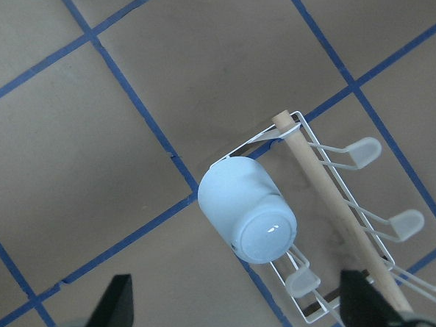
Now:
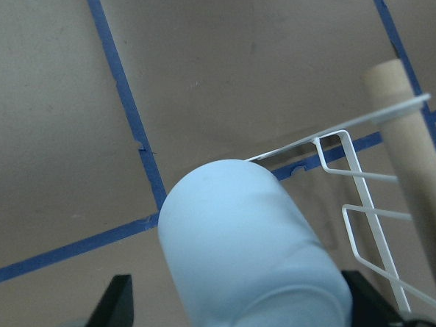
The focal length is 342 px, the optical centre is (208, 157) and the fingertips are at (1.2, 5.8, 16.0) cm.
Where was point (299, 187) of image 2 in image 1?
[276, 155]
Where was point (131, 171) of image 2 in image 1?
[170, 171]
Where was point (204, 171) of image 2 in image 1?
[215, 170]
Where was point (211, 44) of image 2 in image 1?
[197, 76]
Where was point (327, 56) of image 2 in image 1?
[276, 62]
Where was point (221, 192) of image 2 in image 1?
[226, 180]
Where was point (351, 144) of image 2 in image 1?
[304, 119]
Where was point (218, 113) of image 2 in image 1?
[213, 120]
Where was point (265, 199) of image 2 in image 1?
[249, 177]
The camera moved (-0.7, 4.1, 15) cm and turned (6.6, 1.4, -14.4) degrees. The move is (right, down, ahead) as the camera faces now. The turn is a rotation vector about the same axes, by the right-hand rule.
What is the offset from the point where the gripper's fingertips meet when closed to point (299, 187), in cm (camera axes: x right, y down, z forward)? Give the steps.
In image 1: (276, 155)
Lens distortion: small
Without the rotation = (276, 155) rotated by (-6.6, -1.4, 14.4) degrees = (261, 210)
Disparity in x = 261 - 299 = -38 px
Pixels from centre = 261 - 208 = 53 px
Depth = (focal length × move right - pixels from centre × move ahead) / disparity = (342 × (-0.7) - 53 × 15) / (-38) = (-239.4 - 795) / (-38) = -1034.4 / (-38) = 27.2 cm
Right of the camera = (x - centre x) × depth / focal length = (299 - 208) × 27.2 / 342 = 7.2 cm
Down from the camera = (y - centre y) × depth / focal length = (187 - 157) × 27.2 / 342 = 2.4 cm
Offset = (right, down, depth) - fingertips = (7.2, 2.4, 27.2) - (1.2, 5.8, 16.0) = (6.0, -3.4, 11.2) cm
Would the fingertips close on that exact spot? no
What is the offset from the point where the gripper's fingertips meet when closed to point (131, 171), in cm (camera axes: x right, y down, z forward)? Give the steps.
In image 1: (170, 171)
Lens distortion: small
Without the rotation = (170, 171) rotated by (-6.6, -1.4, 14.4) degrees = (154, 199)
Disparity in y = 199 - 171 = 28 px
Pixels from centre = 199 - 157 = 42 px
Depth = (focal length × move down - pixels from centre × move ahead) / disparity = (342 × 4.1 - 42 × 15) / 28 = (1402.2 - 630) / 28 = 772.2 / 28 = 27.6 cm
Right of the camera = (x - centre x) × depth / focal length = (131 - 208) × 27.6 / 342 = -6.2 cm
Down from the camera = (y - centre y) × depth / focal length = (171 - 157) × 27.6 / 342 = 1.1 cm
Offset = (right, down, depth) - fingertips = (-6.2, 1.1, 27.6) - (1.2, 5.8, 16.0) = (-7.4, -4.7, 11.6) cm
Would the fingertips close on that exact spot? no
